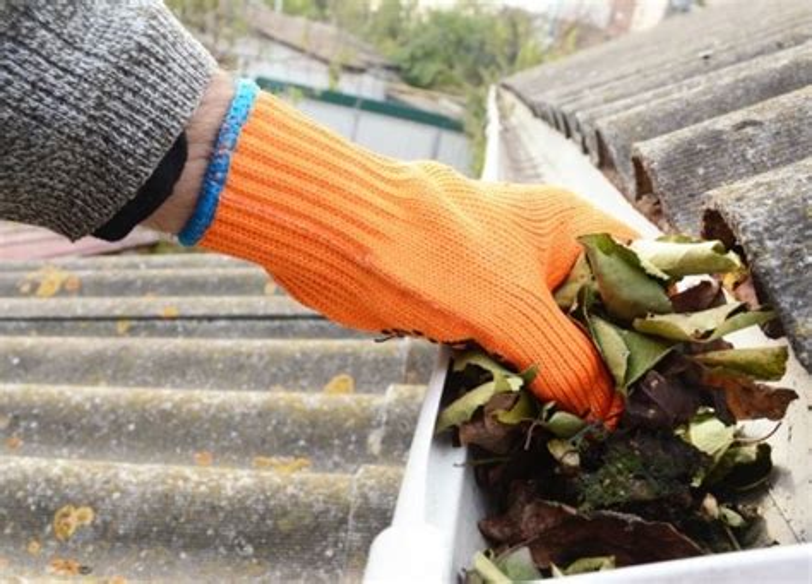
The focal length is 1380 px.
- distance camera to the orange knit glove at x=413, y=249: 69.2 centimeters
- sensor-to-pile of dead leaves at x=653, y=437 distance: 62.0 centimeters
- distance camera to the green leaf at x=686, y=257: 63.4 centimeters
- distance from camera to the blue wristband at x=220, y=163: 66.2 centimeters
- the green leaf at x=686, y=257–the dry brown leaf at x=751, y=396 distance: 7.2 centimeters
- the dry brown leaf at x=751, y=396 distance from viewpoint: 60.5 centimeters
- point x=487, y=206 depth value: 73.4 centimeters
